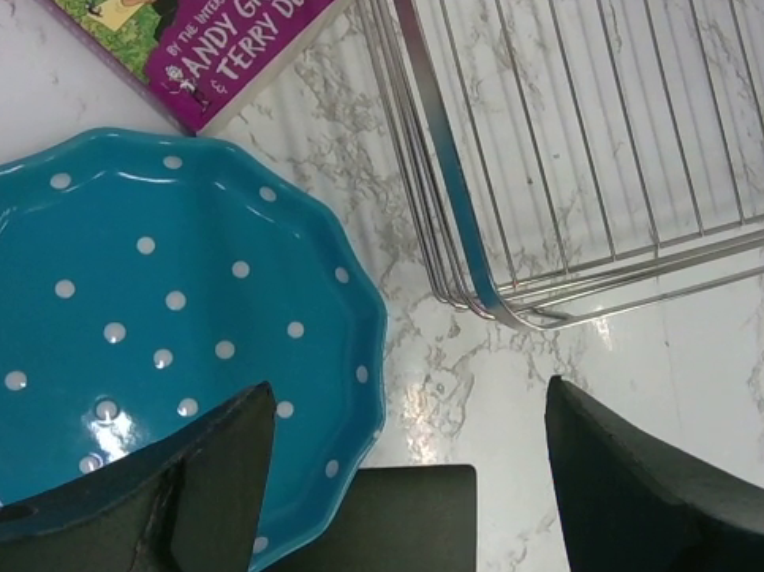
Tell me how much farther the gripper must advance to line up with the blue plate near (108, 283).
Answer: approximately 100 millimeters
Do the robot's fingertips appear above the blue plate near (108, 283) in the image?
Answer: no
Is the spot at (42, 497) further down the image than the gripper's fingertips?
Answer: yes
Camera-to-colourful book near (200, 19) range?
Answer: approximately 264 millimeters
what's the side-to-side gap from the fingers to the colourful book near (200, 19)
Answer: left 90 millimeters
